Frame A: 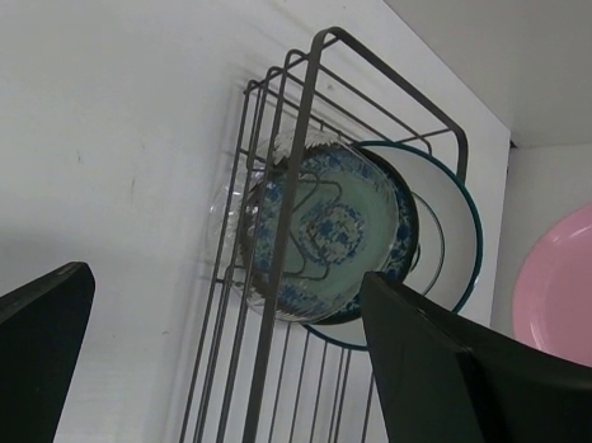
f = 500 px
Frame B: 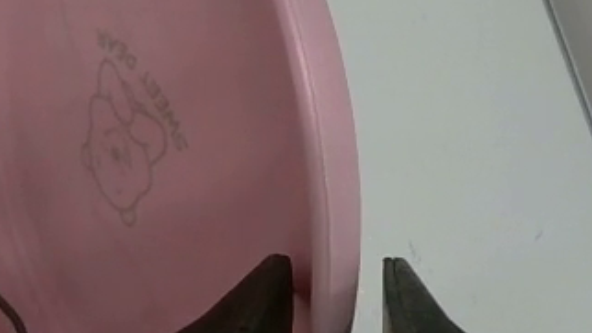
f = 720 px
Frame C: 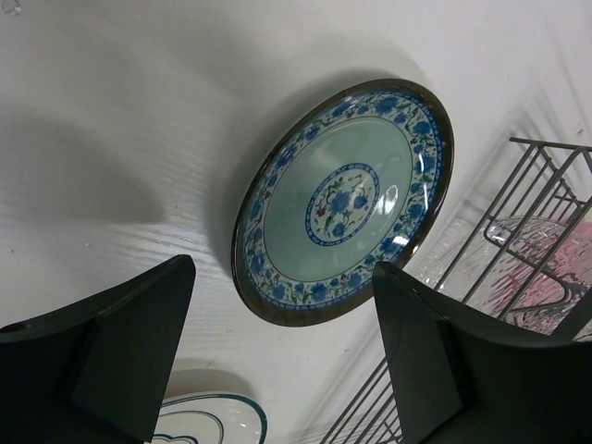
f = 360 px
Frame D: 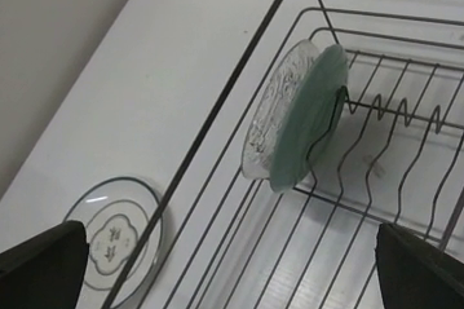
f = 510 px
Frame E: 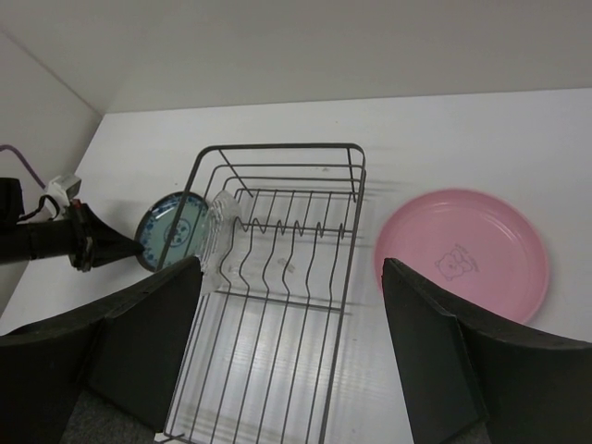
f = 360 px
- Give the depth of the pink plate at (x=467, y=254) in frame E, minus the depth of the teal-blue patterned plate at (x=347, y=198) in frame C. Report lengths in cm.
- 25.2 centimetres
